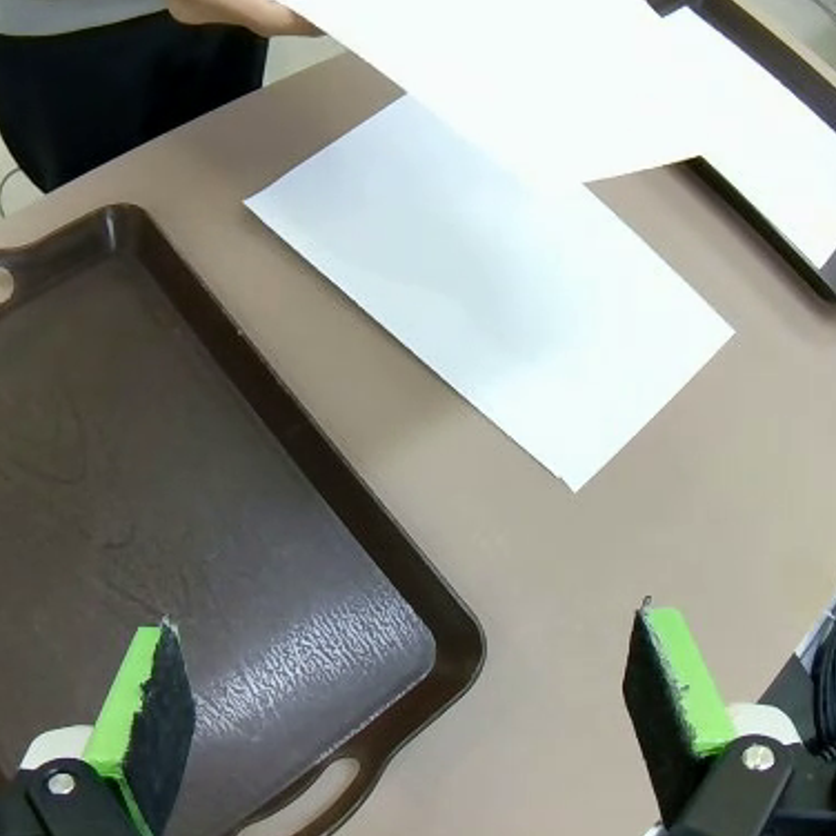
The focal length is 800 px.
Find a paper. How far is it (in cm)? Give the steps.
Position in the image: (508, 281)
Edges: (345, 136), (659, 411)
Apparent size = sqrt((659 - 345)**2 + (411 - 136)**2) = 417 px
Actual size ~ 32.3 cm
Distance from the camera = focal length * actual size / apparent size = 800 * 32.3 / 417 = 62.0 cm
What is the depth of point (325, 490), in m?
0.481
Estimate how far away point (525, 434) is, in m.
0.532
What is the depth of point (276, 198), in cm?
58.1
